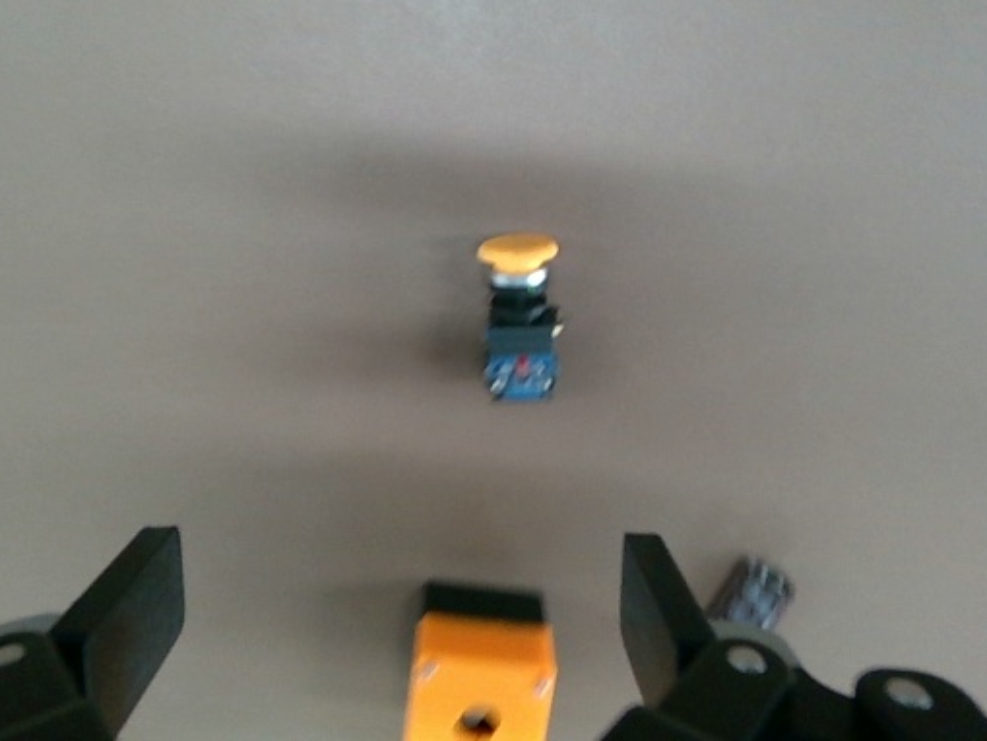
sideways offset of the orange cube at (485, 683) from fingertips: Right 27mm
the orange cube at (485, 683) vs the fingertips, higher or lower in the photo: Lower
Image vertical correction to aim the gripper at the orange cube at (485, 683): Down
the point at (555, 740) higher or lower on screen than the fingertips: Lower
